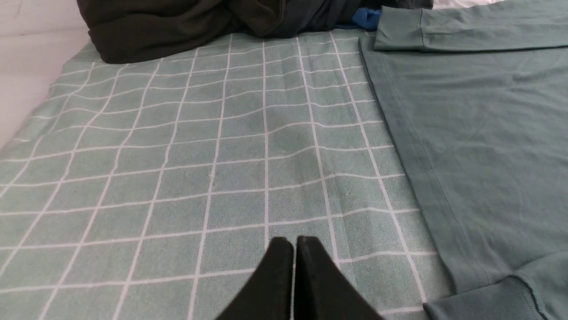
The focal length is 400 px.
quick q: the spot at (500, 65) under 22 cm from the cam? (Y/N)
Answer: N
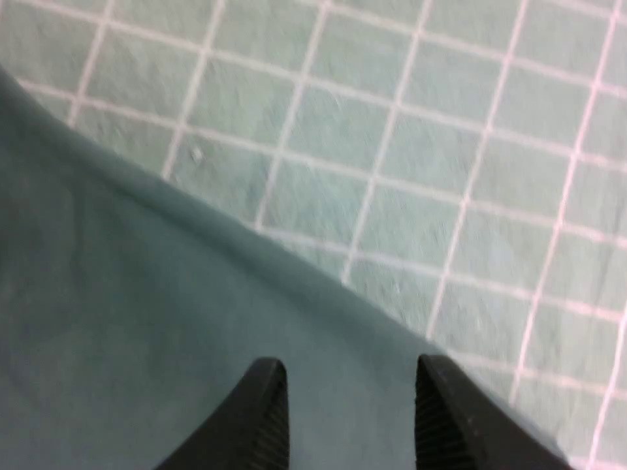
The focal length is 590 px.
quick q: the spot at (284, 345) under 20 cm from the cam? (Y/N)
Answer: N
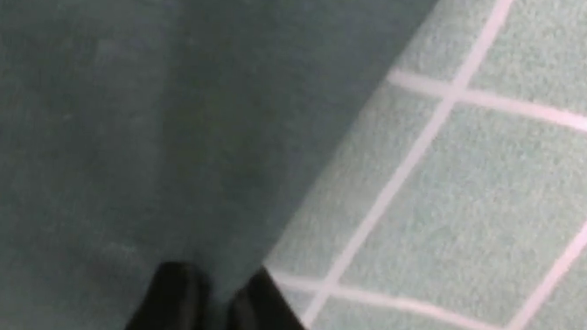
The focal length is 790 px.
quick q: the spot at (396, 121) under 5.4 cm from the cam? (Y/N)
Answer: N
